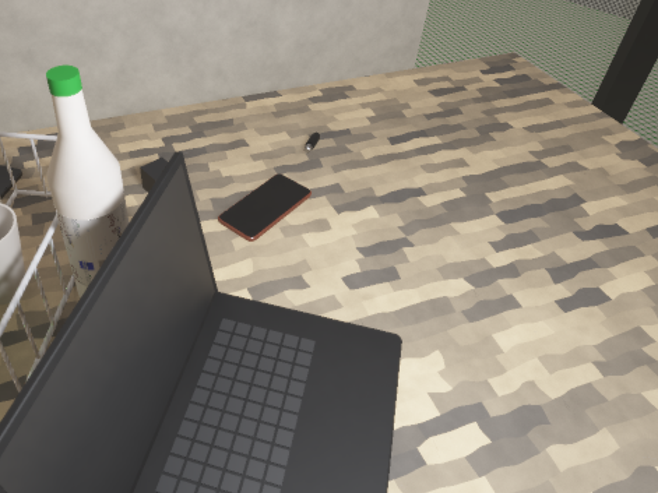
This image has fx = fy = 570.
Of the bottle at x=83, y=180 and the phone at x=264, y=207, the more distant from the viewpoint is the phone.
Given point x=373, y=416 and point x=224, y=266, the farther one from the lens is point x=224, y=266.
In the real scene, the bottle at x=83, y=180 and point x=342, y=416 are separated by 358mm, point to point.
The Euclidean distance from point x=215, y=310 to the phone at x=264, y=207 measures 203mm.
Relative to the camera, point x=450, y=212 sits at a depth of 877mm.
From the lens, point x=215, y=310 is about 680mm away.
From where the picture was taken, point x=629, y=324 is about 766mm away.
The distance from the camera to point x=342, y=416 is 609mm.
